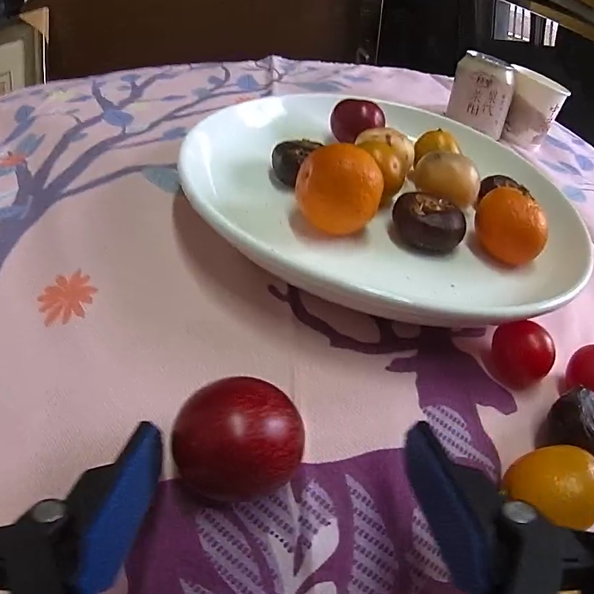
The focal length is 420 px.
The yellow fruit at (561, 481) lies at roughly 10.7 centimeters from the camera.
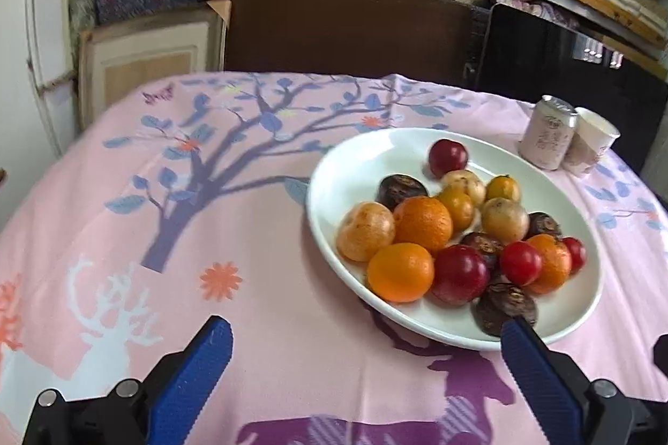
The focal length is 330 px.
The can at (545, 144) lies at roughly 37.6 centimeters from the camera.
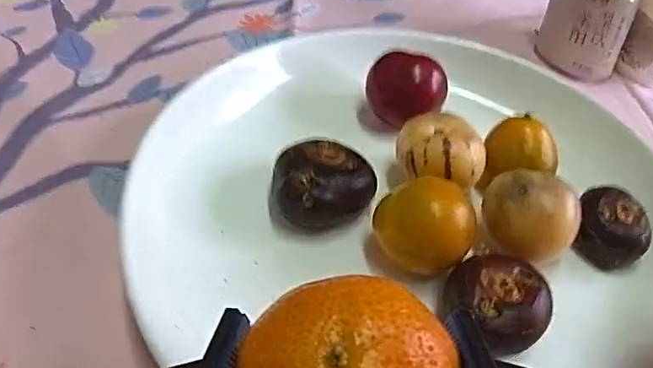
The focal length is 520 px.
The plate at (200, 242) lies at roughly 19.5 centimeters from the camera.
